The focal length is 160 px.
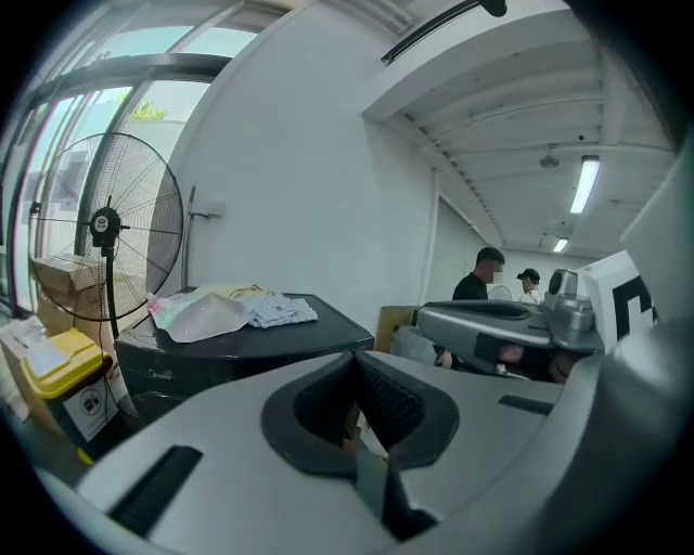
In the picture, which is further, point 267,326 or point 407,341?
point 407,341

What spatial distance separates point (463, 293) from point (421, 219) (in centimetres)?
91.1

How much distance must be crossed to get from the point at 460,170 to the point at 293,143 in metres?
2.323

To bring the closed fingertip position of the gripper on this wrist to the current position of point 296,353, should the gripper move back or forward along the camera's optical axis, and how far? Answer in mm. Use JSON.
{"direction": "forward", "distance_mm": 180}

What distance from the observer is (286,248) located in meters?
0.952

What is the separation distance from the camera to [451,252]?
8.085ft

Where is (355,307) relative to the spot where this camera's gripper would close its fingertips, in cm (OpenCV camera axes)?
(3.8, 20.8, 120.4)

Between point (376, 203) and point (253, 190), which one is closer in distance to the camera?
point (253, 190)

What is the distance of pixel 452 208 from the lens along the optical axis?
2315 millimetres

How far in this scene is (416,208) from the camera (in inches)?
62.76

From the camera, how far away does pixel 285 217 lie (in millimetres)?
915

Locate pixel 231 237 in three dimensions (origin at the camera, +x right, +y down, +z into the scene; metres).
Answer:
(-0.641, -0.203, 0.769)

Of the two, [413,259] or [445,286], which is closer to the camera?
[413,259]

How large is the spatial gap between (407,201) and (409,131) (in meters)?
0.736

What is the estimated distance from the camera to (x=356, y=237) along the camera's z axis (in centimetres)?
121.6

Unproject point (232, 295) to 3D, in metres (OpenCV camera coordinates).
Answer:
(-0.366, 0.064, 0.449)

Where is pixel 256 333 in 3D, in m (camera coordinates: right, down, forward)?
(-0.209, 0.131, 0.328)

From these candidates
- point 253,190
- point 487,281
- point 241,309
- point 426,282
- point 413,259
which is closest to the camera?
point 241,309

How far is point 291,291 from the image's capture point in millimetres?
1008

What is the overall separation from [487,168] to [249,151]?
2.707 metres

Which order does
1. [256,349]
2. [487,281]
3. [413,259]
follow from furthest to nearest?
[413,259], [487,281], [256,349]

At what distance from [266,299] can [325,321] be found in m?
0.207

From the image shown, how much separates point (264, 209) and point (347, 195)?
1.924ft

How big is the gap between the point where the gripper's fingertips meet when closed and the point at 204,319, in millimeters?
320

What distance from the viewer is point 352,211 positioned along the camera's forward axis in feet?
3.824

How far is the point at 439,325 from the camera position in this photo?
0.324ft

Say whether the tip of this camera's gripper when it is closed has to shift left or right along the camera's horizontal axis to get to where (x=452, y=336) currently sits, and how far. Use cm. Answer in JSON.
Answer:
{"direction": "right", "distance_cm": 5.7}
